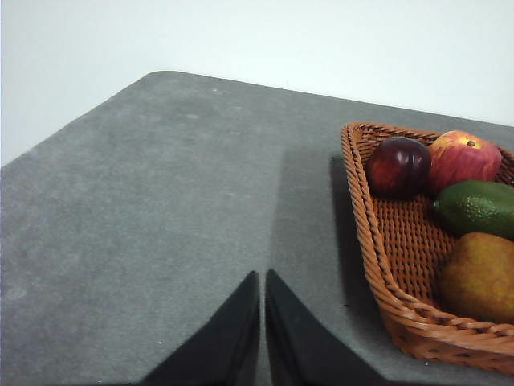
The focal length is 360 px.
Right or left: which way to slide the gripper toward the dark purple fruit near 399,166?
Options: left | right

right

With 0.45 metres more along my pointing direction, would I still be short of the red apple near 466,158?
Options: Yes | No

No

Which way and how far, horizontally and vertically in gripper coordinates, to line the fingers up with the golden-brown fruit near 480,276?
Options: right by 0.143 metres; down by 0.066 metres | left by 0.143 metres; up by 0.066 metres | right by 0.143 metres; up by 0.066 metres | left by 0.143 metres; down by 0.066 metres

right by 0.143 metres; down by 0.066 metres

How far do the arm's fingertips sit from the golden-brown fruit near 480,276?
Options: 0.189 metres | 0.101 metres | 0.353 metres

0.189 metres

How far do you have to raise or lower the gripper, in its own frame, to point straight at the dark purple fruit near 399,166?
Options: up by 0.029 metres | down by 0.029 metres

down by 0.029 metres

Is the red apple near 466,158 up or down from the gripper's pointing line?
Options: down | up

down

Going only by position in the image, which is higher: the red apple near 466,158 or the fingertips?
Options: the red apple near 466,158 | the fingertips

the red apple near 466,158

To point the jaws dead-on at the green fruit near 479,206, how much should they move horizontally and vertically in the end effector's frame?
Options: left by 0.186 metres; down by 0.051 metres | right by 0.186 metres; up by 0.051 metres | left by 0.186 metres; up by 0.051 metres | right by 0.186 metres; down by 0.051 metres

right by 0.186 metres; down by 0.051 metres

